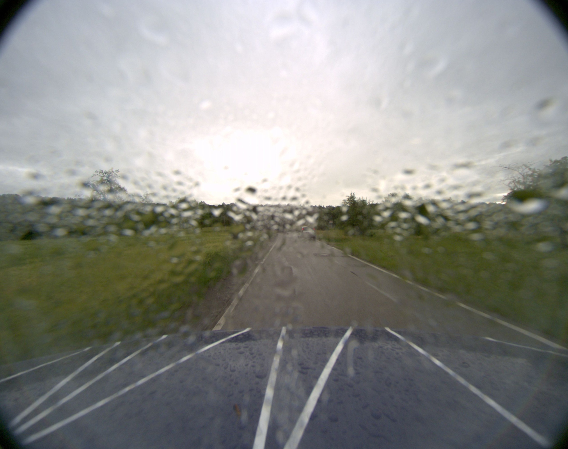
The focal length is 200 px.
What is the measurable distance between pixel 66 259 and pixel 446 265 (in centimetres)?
1546

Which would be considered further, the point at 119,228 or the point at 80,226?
the point at 119,228

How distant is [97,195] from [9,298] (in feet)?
109

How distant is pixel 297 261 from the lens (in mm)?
9792

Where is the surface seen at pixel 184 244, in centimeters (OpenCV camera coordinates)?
(-780, 138, 1547)

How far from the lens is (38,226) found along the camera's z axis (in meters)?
29.6

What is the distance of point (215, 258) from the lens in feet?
23.2

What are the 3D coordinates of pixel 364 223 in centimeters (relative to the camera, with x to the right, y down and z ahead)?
(1038, -36, 2590)

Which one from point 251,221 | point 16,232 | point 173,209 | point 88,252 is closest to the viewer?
point 88,252

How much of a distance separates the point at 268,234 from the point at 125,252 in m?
15.5

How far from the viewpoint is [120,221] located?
106 feet

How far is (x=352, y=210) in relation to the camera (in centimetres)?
2434

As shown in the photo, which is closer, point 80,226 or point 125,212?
point 125,212

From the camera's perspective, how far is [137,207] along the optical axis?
32.3 metres

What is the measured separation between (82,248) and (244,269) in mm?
12413

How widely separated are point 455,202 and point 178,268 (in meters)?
66.3

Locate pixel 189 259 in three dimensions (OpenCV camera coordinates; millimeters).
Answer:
(-3201, 1081, 6657)

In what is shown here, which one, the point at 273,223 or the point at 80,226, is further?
the point at 273,223

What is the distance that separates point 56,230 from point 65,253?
104ft

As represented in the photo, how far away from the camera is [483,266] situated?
647cm

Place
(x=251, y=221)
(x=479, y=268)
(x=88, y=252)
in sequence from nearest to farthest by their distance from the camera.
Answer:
(x=479, y=268) < (x=88, y=252) < (x=251, y=221)

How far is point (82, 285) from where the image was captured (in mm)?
4247

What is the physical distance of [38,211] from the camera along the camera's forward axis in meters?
28.6
